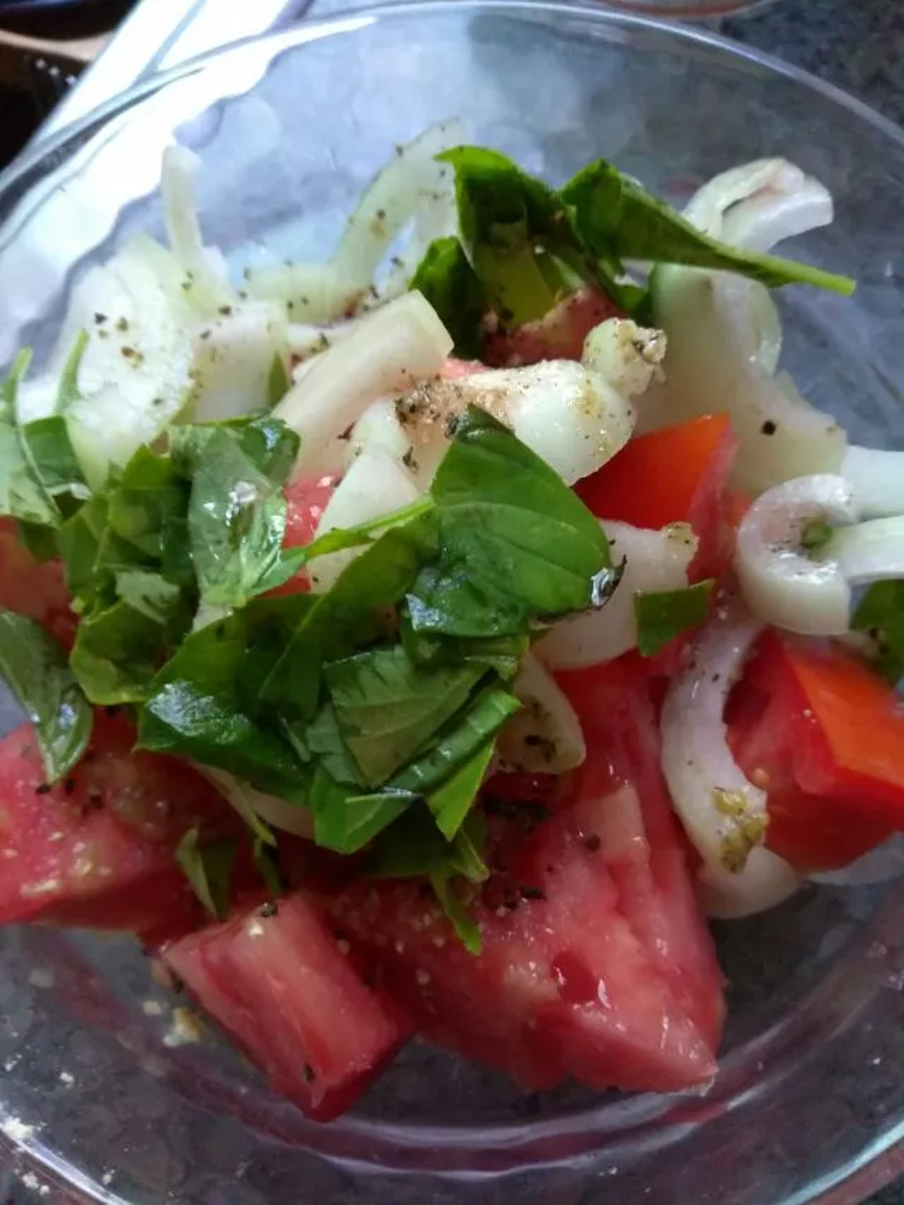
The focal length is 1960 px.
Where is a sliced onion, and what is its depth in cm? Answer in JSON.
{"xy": [743, 329], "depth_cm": 28.9}
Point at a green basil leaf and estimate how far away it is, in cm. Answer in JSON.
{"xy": [665, 233], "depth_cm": 28.4}
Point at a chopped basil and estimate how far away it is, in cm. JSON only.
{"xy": [208, 870], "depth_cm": 26.7}
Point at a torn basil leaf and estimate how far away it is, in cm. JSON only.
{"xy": [454, 294], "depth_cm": 29.7}
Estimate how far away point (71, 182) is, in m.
0.333
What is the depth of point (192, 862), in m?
0.266
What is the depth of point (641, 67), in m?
0.339
